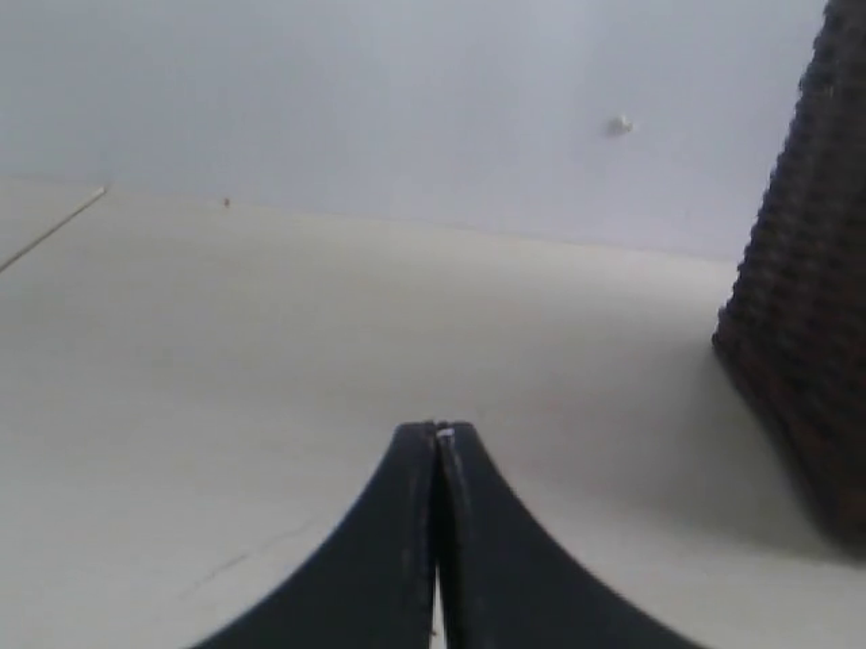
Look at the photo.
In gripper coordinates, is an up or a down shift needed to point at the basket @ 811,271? Down.
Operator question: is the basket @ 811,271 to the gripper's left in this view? no
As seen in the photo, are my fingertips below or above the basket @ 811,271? Below.
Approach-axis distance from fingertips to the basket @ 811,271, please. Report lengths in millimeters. Roughly 298 millimeters.
